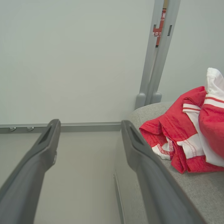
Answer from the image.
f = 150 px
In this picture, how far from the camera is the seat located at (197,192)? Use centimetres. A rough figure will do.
23 centimetres.
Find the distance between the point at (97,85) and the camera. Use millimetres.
648 millimetres.
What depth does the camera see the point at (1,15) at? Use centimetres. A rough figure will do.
44 centimetres.
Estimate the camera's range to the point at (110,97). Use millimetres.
689 millimetres.
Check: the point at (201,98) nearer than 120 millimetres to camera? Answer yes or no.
No.
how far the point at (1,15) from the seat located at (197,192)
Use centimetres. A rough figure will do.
68 centimetres.
